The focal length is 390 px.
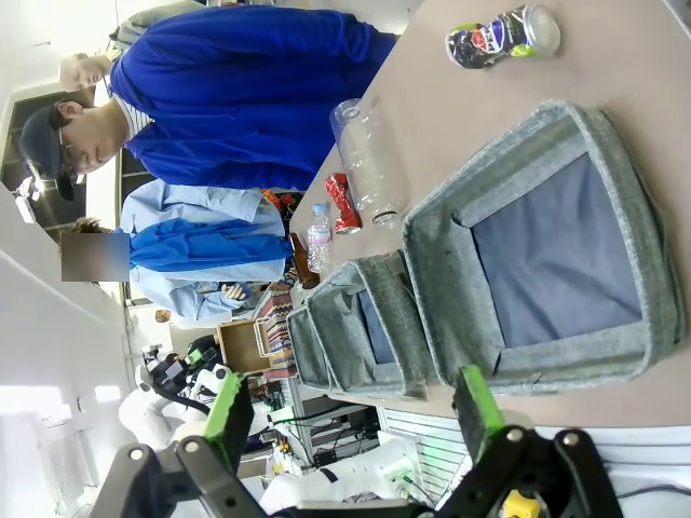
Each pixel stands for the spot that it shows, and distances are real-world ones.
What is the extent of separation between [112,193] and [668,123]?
450.9cm

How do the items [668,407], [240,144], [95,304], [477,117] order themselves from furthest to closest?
[95,304] → [240,144] → [477,117] → [668,407]

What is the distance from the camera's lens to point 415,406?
0.701 metres

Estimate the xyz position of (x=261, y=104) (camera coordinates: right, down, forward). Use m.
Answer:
(-0.183, -0.354, 0.786)

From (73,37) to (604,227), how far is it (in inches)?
164.78

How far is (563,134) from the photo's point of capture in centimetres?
30.0

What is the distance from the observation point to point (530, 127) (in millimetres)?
286

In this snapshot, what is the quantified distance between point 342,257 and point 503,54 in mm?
625

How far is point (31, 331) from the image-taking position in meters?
2.295

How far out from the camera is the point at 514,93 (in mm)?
377

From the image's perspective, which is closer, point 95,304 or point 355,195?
point 355,195

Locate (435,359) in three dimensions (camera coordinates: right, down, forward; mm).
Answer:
(110, 115, 457)

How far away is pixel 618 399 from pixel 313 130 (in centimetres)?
81.7

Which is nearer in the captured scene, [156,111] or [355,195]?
[355,195]

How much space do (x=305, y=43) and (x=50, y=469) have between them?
2.965m

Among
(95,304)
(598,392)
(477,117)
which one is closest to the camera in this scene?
(598,392)

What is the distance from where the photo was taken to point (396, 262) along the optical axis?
0.603 meters

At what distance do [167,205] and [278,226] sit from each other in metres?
0.411

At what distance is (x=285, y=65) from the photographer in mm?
744

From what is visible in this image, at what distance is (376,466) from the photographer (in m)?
0.966

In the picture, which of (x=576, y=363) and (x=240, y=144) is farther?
(x=240, y=144)

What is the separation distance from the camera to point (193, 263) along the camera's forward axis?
1.292 metres

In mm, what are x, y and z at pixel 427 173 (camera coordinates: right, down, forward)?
(122, -139, 562)
